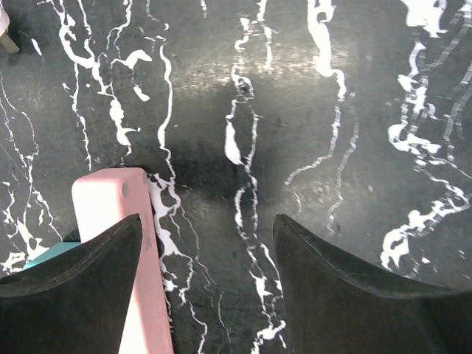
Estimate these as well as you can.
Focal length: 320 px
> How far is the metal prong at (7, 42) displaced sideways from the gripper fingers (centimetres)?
Left 11.7 centimeters.
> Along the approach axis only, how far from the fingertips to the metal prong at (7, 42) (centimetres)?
~10.2 centimeters.
